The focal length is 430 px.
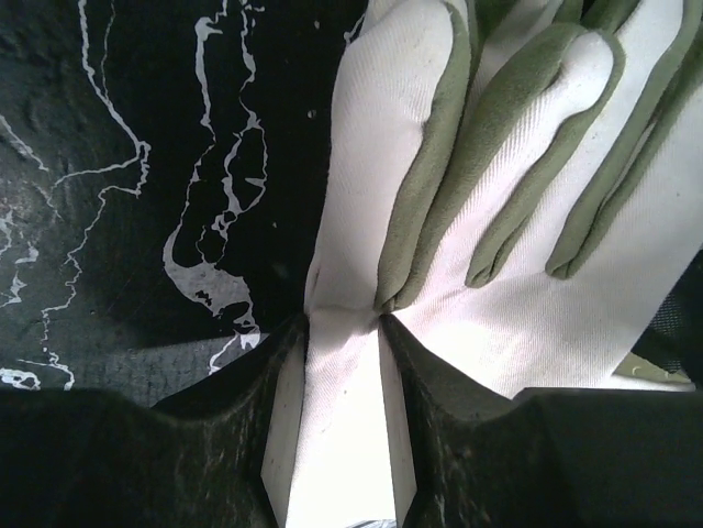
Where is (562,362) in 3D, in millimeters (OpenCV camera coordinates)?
(88, 38, 172)

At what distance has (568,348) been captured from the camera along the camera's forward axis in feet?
0.55

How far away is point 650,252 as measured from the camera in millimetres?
142

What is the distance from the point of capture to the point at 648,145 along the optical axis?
0.13 meters

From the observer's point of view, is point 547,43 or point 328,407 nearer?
point 547,43

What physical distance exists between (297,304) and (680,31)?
13.0 cm

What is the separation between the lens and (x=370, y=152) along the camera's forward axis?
4.20 inches

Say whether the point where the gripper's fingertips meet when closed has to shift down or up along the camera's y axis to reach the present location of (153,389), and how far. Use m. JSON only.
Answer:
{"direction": "down", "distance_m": 0.021}

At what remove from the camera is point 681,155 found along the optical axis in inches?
4.95

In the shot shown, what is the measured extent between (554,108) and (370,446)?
0.514ft

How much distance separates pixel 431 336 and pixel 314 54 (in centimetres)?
10.7

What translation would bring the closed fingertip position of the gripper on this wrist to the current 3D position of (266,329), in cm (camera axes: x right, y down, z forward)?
(-2.5, 0.2, -0.3)

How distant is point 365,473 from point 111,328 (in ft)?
0.48

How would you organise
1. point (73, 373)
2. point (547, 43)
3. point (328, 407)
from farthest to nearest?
point (328, 407) > point (73, 373) > point (547, 43)

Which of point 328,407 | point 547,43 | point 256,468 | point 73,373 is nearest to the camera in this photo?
point 256,468

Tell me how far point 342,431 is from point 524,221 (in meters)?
0.10

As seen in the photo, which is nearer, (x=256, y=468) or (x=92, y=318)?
(x=256, y=468)

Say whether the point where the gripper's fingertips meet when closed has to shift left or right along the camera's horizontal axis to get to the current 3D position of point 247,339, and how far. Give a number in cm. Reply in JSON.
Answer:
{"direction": "left", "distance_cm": 3.1}

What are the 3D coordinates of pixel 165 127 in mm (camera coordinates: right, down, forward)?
(-39, -31, 95)

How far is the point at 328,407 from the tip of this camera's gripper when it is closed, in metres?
0.03

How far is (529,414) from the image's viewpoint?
0.04 m

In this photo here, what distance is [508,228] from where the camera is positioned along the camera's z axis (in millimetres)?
132

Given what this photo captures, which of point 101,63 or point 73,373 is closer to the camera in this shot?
point 101,63

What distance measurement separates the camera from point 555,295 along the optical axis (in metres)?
0.16

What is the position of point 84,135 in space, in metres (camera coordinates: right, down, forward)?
(-0.054, -0.027, 0.089)

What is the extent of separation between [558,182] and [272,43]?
90 millimetres

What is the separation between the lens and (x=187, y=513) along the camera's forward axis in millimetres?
49
